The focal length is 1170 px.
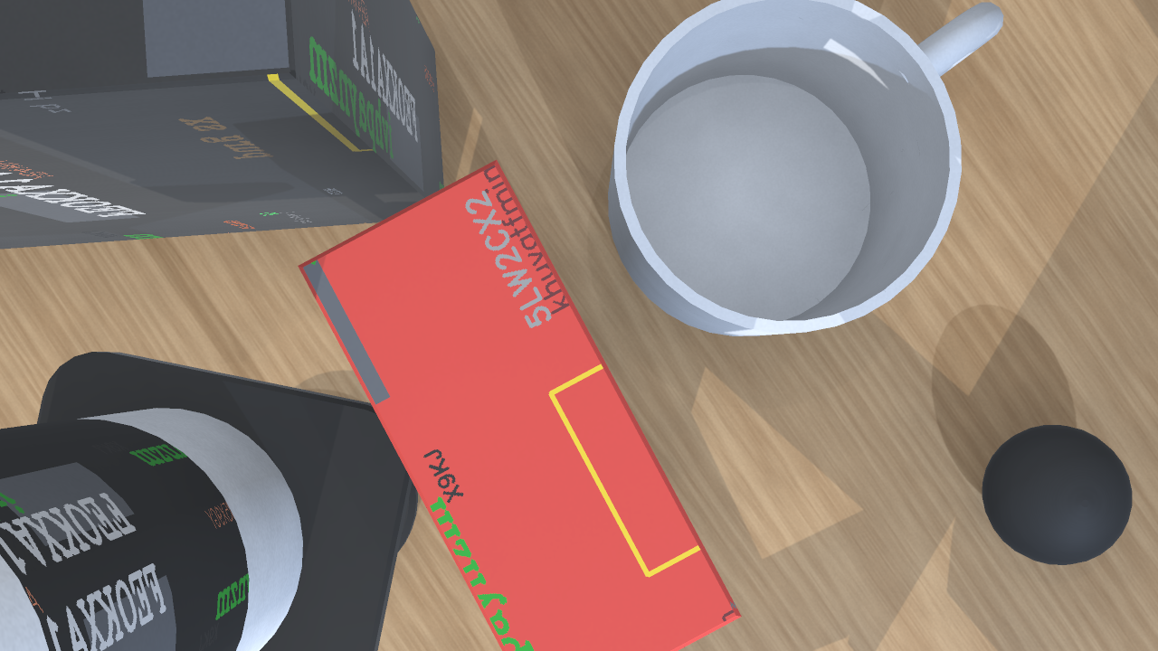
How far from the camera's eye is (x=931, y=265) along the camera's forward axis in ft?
1.258

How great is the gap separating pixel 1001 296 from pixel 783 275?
0.239 ft

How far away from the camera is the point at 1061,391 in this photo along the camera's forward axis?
382mm

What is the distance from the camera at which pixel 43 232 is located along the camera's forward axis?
351mm

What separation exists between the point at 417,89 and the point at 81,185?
0.099 m

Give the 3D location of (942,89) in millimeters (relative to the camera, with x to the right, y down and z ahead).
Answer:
(92, -60, 297)

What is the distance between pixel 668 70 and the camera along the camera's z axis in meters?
0.327

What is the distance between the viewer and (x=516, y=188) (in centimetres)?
38.5

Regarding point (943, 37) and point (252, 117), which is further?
point (943, 37)

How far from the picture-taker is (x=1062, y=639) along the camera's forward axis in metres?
0.381

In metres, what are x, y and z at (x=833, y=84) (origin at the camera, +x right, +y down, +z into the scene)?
(0.078, -0.074, 0.358)

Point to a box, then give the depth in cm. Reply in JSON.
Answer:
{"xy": [516, 428], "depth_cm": 19.9}

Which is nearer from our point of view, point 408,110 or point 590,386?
point 590,386

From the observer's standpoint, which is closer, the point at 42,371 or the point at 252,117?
the point at 252,117

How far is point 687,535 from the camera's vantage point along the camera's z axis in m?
0.199

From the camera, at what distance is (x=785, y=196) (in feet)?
1.247

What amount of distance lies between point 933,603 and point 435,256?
0.251 meters

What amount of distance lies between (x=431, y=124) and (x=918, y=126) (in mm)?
145

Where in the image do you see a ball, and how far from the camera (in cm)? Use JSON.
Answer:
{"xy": [1057, 495], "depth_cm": 34.0}
